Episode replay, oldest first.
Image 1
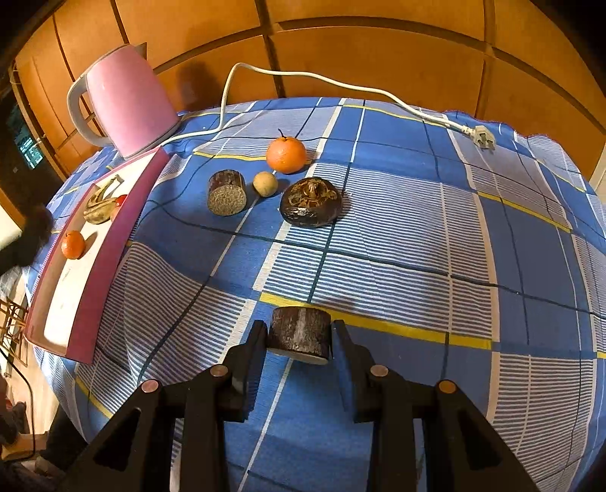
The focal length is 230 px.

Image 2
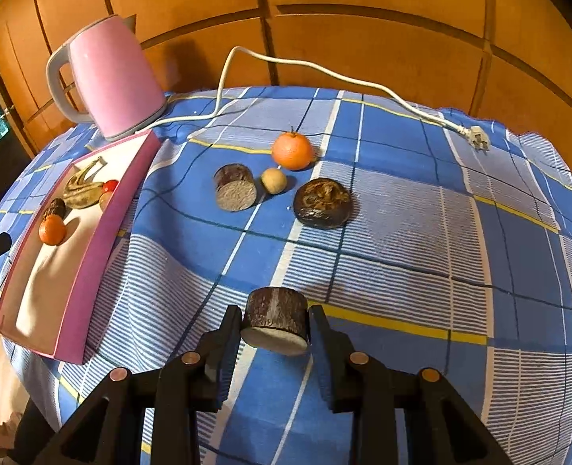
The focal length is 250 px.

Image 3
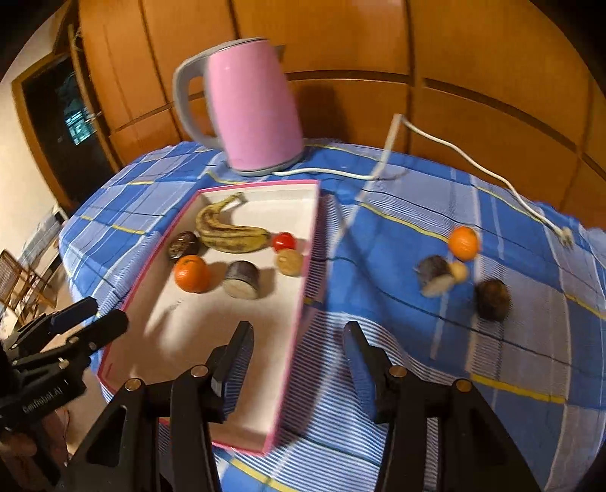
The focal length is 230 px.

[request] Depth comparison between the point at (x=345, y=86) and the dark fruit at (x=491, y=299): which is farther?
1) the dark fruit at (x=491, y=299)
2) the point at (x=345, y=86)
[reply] 2
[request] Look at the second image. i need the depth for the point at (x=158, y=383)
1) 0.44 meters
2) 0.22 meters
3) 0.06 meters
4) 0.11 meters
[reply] 3
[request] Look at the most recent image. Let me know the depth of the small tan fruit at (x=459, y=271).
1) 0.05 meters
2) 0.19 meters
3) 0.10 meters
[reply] 2
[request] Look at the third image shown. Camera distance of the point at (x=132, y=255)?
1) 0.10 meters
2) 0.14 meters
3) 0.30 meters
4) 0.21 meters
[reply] 3
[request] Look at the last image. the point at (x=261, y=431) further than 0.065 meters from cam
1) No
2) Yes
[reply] 2
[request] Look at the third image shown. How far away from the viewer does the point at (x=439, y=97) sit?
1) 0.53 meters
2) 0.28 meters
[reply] 2
